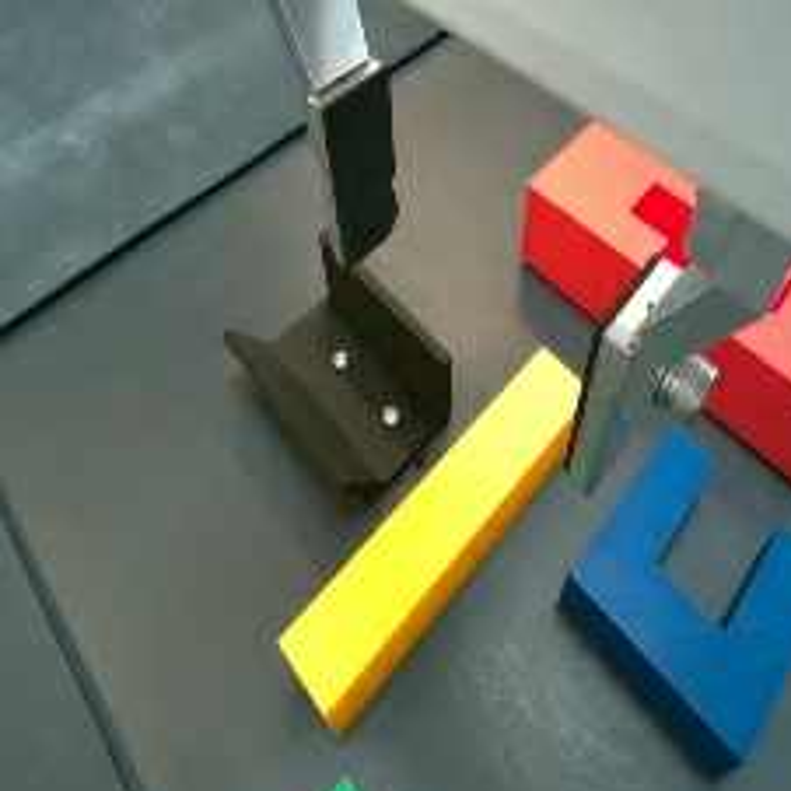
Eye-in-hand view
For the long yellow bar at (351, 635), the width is 5 cm.
